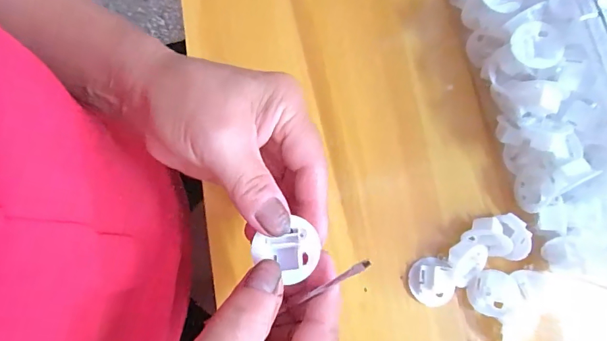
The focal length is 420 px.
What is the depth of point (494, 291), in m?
0.282
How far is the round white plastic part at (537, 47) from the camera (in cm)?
27.2
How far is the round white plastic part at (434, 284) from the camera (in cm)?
29.2
